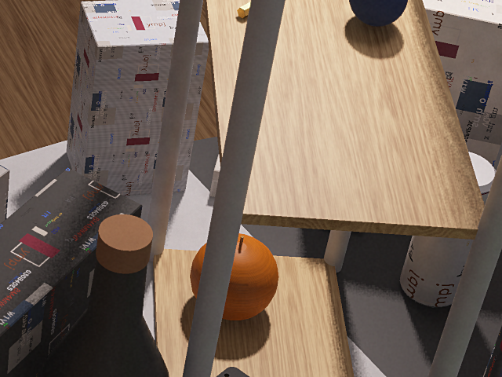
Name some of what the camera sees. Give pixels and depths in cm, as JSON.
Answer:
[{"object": "box", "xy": [128, 93], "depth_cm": 122.9}]

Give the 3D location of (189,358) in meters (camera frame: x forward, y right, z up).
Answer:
(0.898, -0.037, -0.103)

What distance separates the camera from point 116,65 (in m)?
1.207

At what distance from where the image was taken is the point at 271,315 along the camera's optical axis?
120.4 centimetres

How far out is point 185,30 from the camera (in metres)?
1.097

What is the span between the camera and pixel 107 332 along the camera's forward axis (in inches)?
33.13

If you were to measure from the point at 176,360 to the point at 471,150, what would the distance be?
0.330 m

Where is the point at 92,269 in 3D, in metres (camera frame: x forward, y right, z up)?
(0.929, -0.099, -0.051)

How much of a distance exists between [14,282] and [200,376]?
0.414ft

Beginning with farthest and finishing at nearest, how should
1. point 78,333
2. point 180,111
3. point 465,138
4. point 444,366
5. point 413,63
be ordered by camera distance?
point 465,138 → point 180,111 → point 413,63 → point 444,366 → point 78,333

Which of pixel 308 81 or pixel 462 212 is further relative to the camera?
pixel 308 81

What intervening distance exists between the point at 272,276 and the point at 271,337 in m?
0.053

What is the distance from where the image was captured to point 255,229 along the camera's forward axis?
4.260 ft

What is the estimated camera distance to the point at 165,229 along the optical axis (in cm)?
122.7

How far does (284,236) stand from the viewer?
129.7 cm

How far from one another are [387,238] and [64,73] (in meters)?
1.798

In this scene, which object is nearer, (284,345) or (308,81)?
(308,81)

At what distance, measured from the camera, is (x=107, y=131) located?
4.099ft
